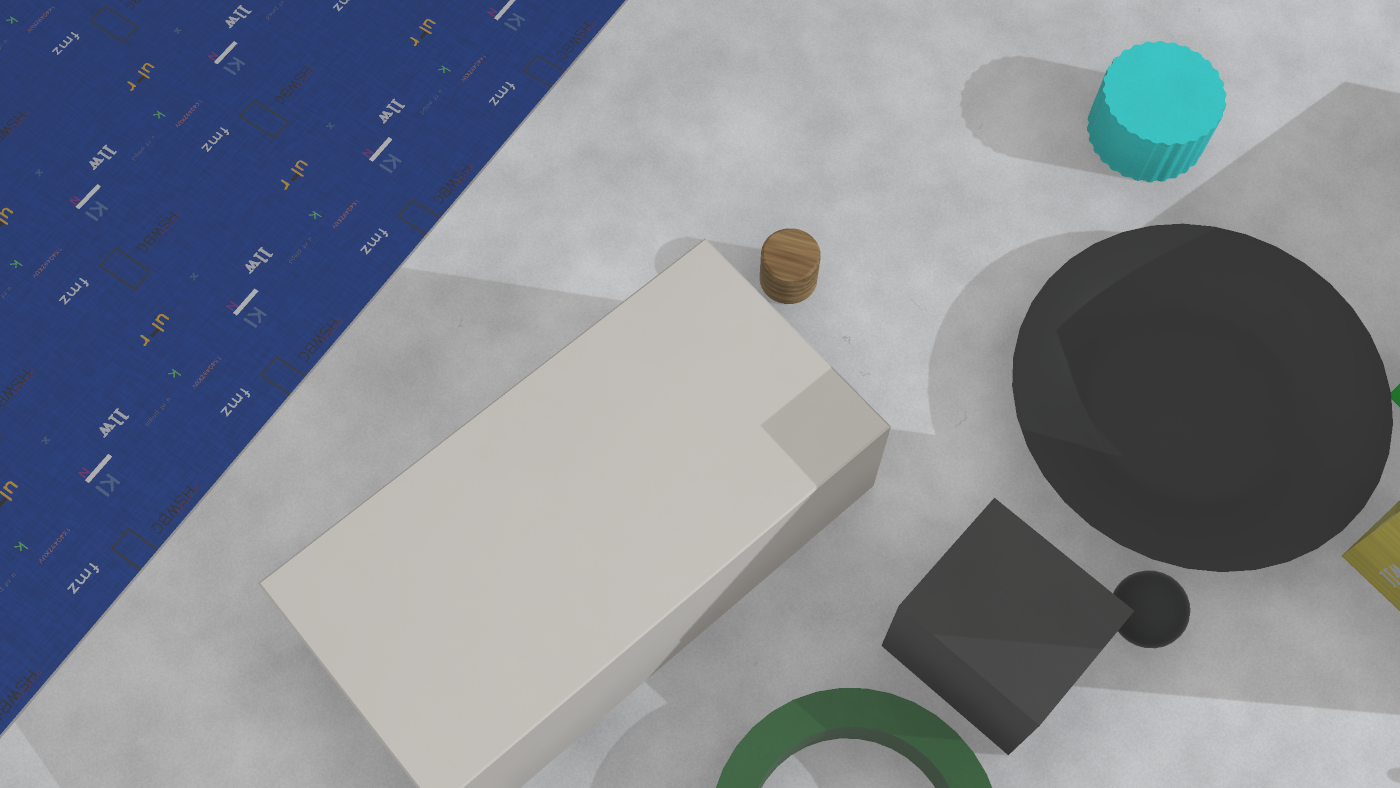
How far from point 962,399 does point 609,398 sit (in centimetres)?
15.8

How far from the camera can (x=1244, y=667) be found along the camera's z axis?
0.593 meters

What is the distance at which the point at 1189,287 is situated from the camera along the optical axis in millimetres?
646

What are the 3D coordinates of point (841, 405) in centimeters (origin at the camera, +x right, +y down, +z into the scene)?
(5.2, 0.4, 56.3)

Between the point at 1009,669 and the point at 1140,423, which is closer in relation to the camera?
the point at 1009,669

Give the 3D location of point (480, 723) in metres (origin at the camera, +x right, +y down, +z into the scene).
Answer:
(-0.074, 0.111, 0.520)

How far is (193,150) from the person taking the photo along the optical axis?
1574 millimetres

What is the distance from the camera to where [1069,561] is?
547 millimetres

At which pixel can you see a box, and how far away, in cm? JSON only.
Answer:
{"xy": [581, 528], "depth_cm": 54.6}

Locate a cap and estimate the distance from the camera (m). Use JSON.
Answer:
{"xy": [1156, 111], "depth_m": 0.653}

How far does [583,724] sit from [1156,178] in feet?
1.117

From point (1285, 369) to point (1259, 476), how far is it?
0.050m

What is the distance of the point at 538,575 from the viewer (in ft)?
1.770

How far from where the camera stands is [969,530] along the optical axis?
552mm

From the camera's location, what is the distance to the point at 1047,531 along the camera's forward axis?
615mm

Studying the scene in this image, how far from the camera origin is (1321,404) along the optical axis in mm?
625

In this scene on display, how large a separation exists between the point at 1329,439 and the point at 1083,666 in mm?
165

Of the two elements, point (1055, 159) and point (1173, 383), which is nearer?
point (1173, 383)
